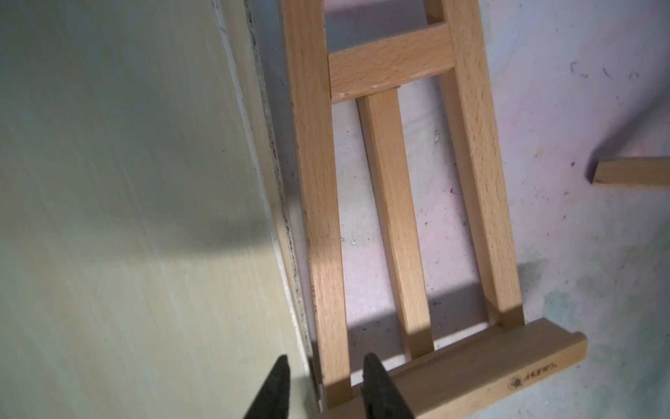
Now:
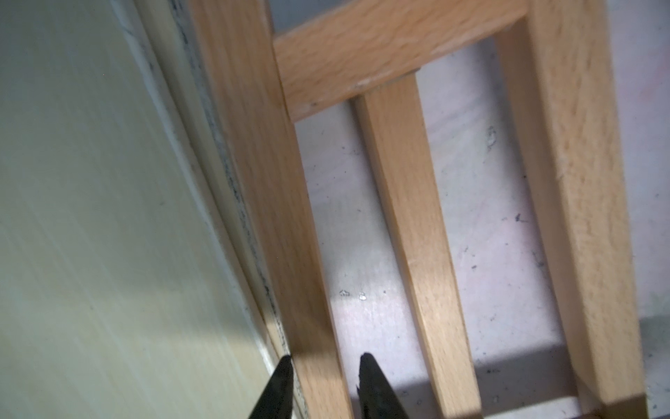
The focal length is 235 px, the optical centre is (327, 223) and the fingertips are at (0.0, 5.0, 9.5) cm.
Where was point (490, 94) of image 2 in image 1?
[436, 109]
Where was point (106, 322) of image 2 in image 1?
[155, 247]
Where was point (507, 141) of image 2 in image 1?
[445, 140]
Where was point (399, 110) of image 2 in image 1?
[388, 109]
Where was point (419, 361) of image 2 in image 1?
[390, 295]
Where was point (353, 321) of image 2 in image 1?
[346, 262]
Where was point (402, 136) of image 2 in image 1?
[387, 126]
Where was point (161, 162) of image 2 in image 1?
[229, 121]
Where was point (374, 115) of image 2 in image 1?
[373, 110]
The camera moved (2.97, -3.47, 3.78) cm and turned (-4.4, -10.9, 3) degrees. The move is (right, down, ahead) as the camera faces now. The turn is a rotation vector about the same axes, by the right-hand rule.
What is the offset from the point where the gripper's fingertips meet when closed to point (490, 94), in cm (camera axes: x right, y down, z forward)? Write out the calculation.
In image 1: (436, 109)
Lens distortion: small, but non-square pixels can throw off triangulation
Estimated depth ≈ 8.7 cm
Right of the camera ≈ 6.1 cm
Down from the camera ≈ -4.5 cm
Offset = (right, down, depth) - fingertips = (6.1, -4.5, 8.7) - (0.0, 5.0, 9.5) = (6.1, -9.5, -0.8) cm
Would closing now pinch that exact spot? no
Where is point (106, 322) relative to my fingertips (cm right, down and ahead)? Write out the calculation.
In image 1: (155, 247)
Lens distortion: small
With the camera's turn undone = (155, 247) rotated by (4.4, 10.9, -3) degrees = (217, 234)
Parallax in x = 217 - 106 = 111 px
Pixels from centre = 217 - 327 = -110 px
Depth = (focal length × move right - pixels from centre × move ahead) / parallax = (235 × 2.97 - (-110) × 3.78) / 111 = (697.95 - (-415.8)) / 111 = 1113.75 / 111 = 10.0 cm
Right of the camera ≈ -9.5 cm
Down from the camera ≈ 3.9 cm
Offset = (right, down, depth) - fingertips = (-9.5, 3.9, 10.0) - (0.0, 5.0, 9.5) = (-9.5, -1.1, 0.5) cm
Would closing now pinch that exact spot? no
